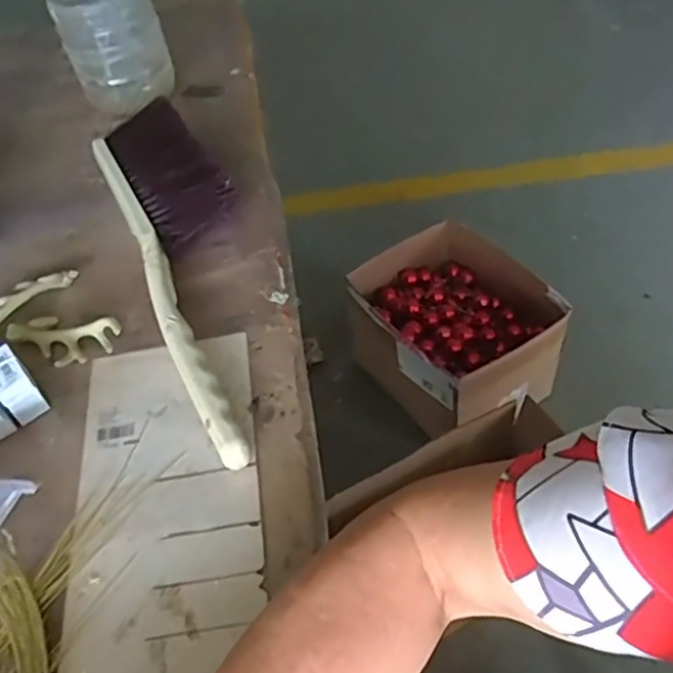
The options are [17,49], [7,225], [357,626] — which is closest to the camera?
[357,626]

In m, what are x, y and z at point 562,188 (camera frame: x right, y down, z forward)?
(0.590, -0.387, 1.706)

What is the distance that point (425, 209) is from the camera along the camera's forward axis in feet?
5.541

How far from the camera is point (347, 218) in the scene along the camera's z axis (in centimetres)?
175.2

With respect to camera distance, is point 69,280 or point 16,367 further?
point 69,280

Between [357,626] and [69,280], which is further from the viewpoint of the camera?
[69,280]

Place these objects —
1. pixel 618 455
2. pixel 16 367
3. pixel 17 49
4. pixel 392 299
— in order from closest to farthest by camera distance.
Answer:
pixel 618 455, pixel 16 367, pixel 17 49, pixel 392 299

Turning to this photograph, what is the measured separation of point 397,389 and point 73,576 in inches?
37.31

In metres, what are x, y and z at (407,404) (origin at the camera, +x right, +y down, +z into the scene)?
(0.138, 0.132, 1.263)

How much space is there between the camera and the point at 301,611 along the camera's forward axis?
0.989 feet

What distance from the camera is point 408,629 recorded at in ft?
1.010

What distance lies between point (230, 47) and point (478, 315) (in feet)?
2.145

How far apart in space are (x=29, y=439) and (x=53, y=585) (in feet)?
0.389

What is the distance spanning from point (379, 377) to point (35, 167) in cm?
79.2

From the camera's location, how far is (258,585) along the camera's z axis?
14.30 inches

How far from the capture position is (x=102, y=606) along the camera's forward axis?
1.191ft

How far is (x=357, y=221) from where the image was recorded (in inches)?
68.95

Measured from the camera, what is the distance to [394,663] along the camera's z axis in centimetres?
30.1

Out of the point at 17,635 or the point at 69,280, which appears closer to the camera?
the point at 17,635

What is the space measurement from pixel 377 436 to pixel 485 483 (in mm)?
945

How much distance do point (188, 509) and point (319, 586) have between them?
4.76 inches

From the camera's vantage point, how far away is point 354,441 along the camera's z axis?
125.8 cm

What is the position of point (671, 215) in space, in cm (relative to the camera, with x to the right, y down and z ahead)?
(84.6, -30.6, 164.7)
